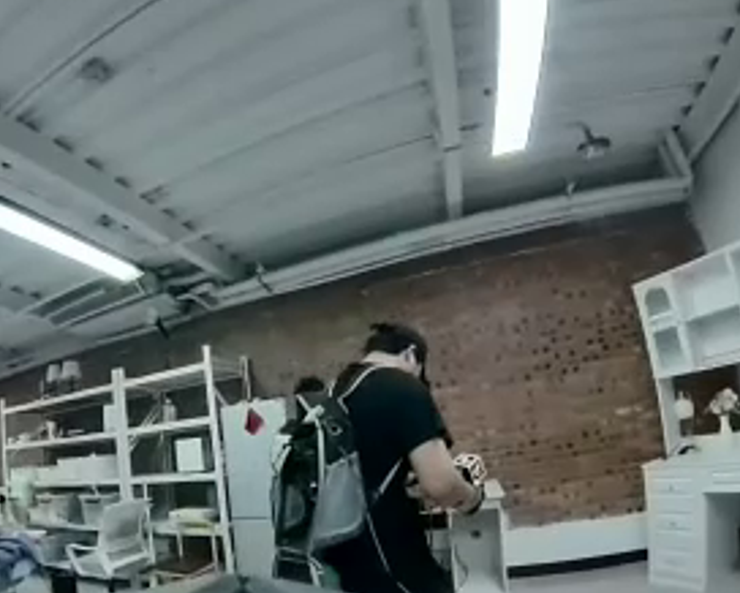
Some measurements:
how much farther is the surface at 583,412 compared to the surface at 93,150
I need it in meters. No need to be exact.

1.1

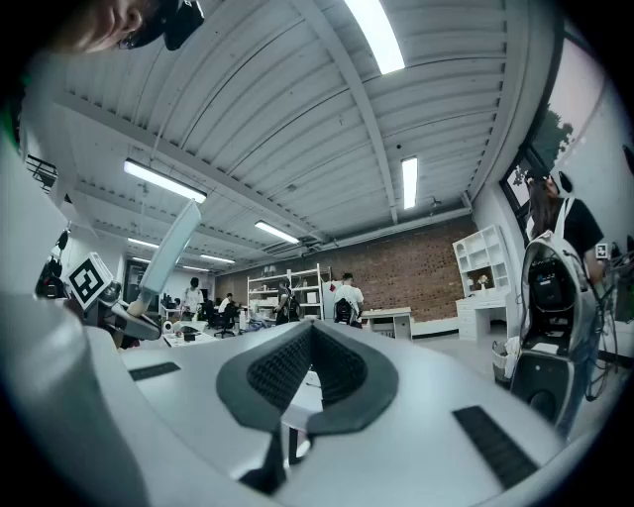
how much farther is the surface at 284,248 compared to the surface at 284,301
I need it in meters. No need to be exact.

1.8

